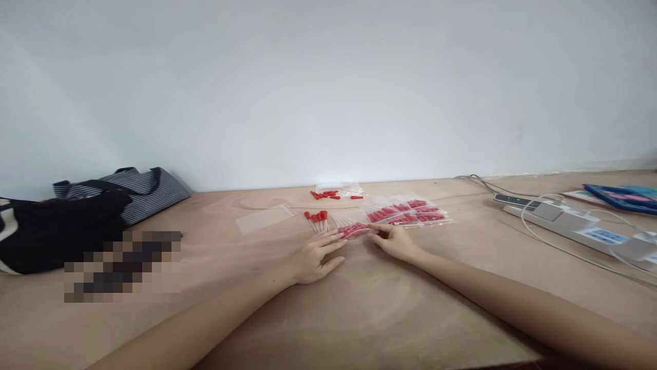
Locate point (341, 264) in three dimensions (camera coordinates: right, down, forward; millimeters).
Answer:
(11, 201, 308)

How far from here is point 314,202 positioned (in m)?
0.558

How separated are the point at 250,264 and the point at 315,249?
0.149 m

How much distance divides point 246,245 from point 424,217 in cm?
45.3

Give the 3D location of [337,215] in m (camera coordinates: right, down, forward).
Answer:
(0.005, 0.117, 0.466)

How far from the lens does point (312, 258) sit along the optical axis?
0.274 metres

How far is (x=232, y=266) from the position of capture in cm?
32.0

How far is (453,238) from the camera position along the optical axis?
0.364 meters

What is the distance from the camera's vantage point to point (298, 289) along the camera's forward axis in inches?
10.50

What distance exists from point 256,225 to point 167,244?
0.691 feet

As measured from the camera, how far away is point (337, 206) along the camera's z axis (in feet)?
1.728

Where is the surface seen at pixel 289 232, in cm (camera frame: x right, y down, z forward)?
(-11.6, 15.7, 40.1)

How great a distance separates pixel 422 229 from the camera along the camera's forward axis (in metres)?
0.394

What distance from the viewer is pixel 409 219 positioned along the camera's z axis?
42.2cm

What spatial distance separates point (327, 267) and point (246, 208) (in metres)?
0.383

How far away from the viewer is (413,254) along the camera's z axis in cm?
27.0
